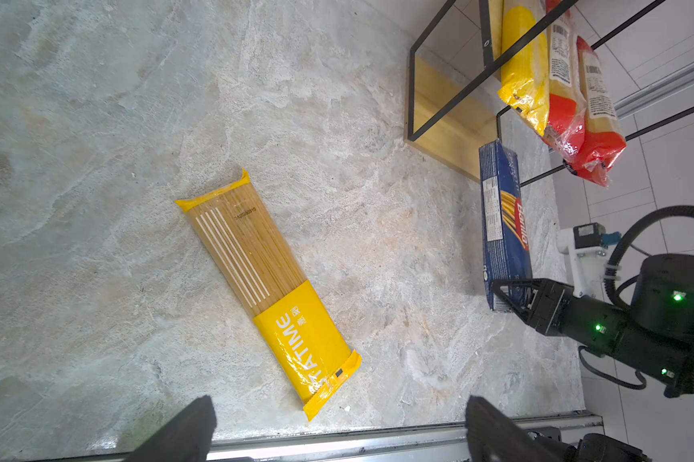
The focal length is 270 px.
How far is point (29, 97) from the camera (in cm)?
25.3
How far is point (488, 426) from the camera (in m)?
0.08
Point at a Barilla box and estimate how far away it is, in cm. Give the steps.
Pixel: (504, 220)
Opposite edges: (493, 141), (508, 278)
Size in the image = √((508 - 493)² + (278 - 141)²) = 138 px
True size ≈ 21.9 cm
Distance = focal length · true size / size in the image = 270 · 21.9 / 138 = 42.8 cm
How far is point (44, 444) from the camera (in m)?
0.22
